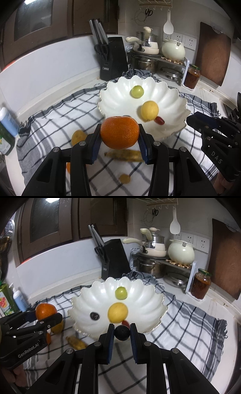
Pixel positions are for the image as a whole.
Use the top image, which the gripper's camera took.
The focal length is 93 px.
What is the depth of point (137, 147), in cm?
21.4
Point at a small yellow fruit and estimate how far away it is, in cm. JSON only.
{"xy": [125, 179], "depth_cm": 14.0}
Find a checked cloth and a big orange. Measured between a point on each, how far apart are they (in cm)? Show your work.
Checked cloth: pixel (60, 114), depth ~ 29.1 cm
Big orange: pixel (119, 132), depth ~ 8.7 cm
Gap across the image ~ 22.0 cm
Depth gap = 29.1 - 8.7 = 20.4 cm
Distance = sqrt(gap across the image**2 + depth gap**2) = sqrt(22.0**2 + 20.4**2) = 30.0 cm
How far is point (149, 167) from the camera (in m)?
0.168
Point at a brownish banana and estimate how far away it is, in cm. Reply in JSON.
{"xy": [124, 155], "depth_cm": 17.7}
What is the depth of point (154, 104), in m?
0.251
